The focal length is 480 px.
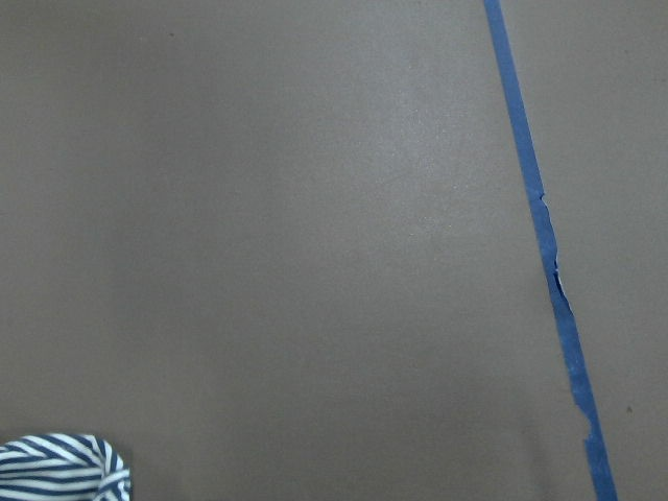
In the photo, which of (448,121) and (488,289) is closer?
(488,289)

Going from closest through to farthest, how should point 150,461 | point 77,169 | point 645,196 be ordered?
1. point 150,461
2. point 645,196
3. point 77,169

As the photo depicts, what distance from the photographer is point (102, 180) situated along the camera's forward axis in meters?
0.30

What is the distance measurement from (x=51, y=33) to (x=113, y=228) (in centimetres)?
15.7

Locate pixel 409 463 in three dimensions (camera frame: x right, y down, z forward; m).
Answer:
(0.038, 0.109, 0.245)

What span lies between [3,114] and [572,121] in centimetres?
36.4

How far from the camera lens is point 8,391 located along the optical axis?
26.5cm

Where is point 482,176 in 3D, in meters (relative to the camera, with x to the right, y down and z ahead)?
(0.088, -0.043, 0.287)

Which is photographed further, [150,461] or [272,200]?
[272,200]

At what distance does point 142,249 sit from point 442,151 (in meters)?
0.19

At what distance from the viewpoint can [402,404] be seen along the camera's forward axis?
0.25 metres

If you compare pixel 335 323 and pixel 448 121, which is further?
pixel 448 121

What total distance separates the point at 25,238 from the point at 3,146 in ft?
0.22

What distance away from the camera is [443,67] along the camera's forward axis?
31.0 centimetres

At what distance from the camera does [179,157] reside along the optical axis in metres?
0.30

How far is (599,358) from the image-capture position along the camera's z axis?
254mm

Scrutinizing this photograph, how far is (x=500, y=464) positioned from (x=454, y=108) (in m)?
0.20

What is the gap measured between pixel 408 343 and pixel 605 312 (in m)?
0.11

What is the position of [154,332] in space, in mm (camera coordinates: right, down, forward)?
(-101, 47, 271)

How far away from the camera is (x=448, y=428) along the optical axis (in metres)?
0.25

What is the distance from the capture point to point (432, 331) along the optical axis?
0.863ft

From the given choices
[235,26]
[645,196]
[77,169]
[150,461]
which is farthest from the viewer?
[235,26]

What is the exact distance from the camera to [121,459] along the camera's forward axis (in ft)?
0.82
